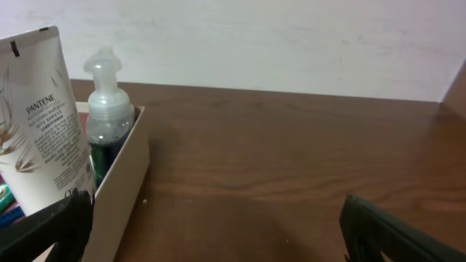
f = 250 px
Along the gripper's forward direction, how far do the fingertips have left to the white leaf-printed tube (centimetres)? -> about 6.1 cm
For alignment with the white leaf-printed tube, would you move the gripper left or right? -> left
In the wrist cam view, is the white leaf-printed tube up or down from where the gripper points, and by how much (centimetres)? -> 0.7 cm up
